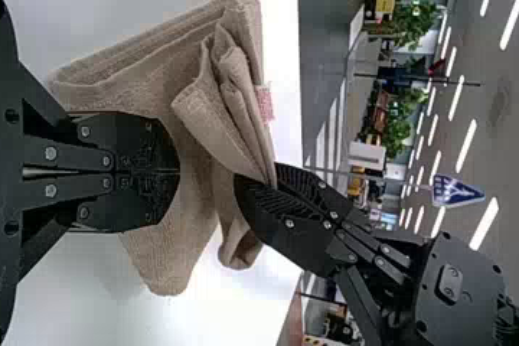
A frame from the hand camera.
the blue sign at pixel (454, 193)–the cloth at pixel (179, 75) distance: 3.44 m
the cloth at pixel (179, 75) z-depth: 0.19 m
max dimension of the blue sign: 0.49 m
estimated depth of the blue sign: 3.13 m
